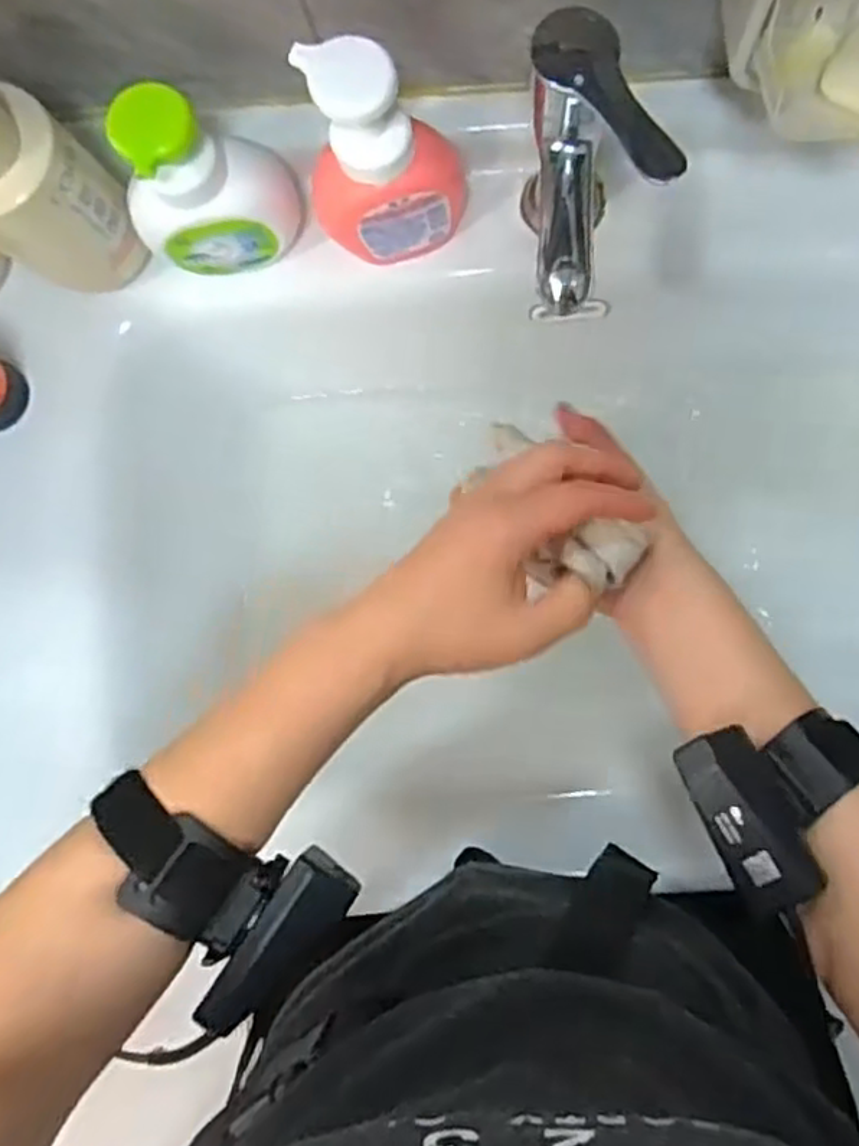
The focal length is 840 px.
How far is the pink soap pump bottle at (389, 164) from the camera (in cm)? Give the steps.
Edges: (362, 35), (397, 263)
True size: about 13.2 cm
Size in the image = sqrt((397 - 362)^2 + (263 - 35)^2) = 231 px
Distance = focal length * true size / size in the image = 840 * 13.2 / 231 = 48.0 cm
